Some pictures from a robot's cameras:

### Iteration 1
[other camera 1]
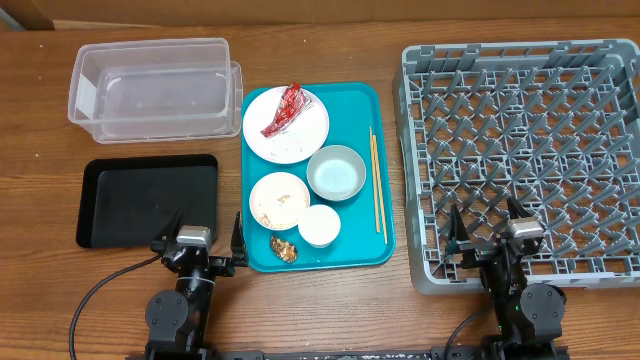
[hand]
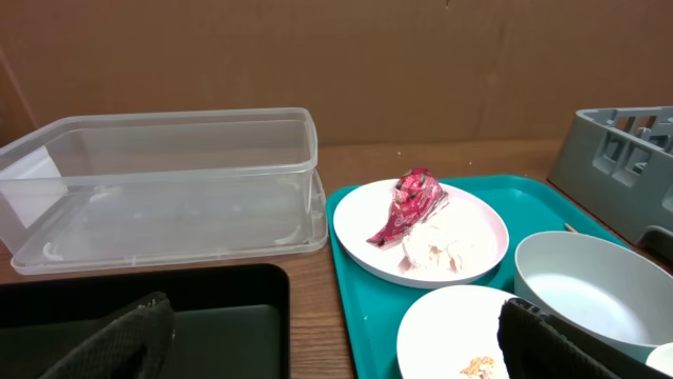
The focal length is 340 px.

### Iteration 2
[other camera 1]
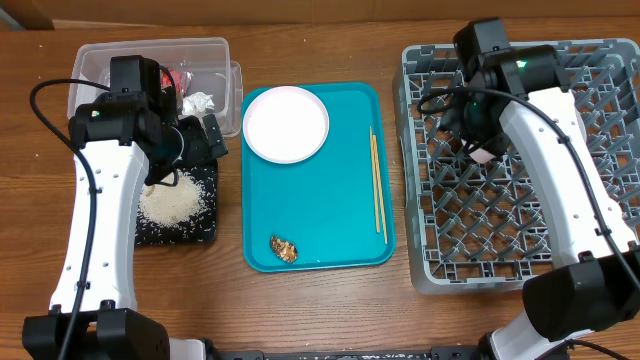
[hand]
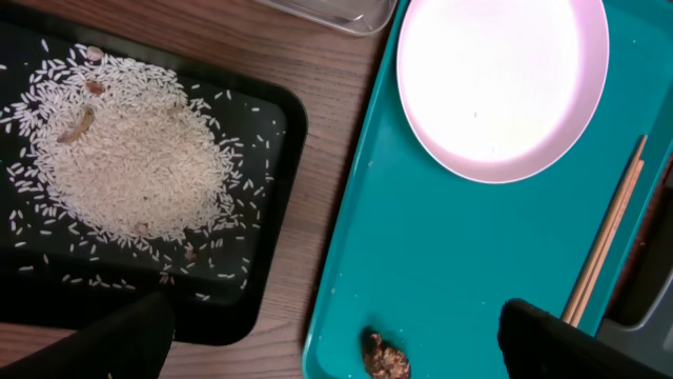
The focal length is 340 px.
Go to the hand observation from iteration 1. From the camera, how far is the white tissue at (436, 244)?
35.9cm
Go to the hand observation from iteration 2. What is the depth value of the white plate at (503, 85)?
28.6cm
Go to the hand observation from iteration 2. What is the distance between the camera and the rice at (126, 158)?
23.6cm
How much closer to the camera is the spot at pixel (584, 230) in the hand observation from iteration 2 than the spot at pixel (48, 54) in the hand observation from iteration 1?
15.5cm
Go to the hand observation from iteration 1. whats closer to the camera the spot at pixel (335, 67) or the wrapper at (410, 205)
The wrapper at (410, 205)
